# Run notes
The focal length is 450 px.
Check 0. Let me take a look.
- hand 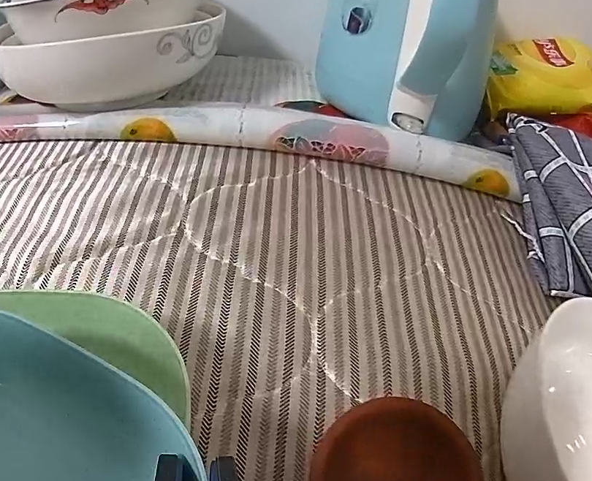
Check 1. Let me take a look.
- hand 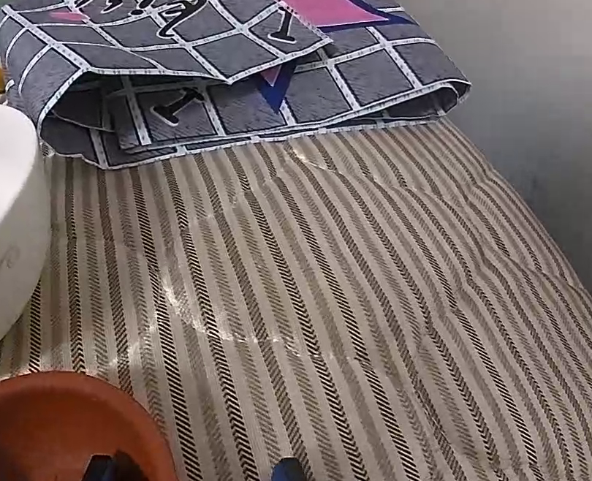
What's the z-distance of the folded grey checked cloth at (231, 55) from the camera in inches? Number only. 9.5
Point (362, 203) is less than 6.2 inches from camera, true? No
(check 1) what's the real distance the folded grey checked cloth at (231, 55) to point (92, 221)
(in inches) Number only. 5.0
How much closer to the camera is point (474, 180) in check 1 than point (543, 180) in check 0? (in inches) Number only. 1.6
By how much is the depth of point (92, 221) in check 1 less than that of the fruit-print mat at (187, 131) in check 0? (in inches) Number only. 4.6
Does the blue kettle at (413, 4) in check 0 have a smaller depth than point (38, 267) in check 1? No
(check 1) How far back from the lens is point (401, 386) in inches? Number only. 5.6
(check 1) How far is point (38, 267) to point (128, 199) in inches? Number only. 2.8
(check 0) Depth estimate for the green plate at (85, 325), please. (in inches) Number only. 6.2
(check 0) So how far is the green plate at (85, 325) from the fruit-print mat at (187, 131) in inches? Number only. 6.9
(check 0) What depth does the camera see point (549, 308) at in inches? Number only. 10.3
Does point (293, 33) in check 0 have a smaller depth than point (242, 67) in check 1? No
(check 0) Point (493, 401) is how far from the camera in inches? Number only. 8.0
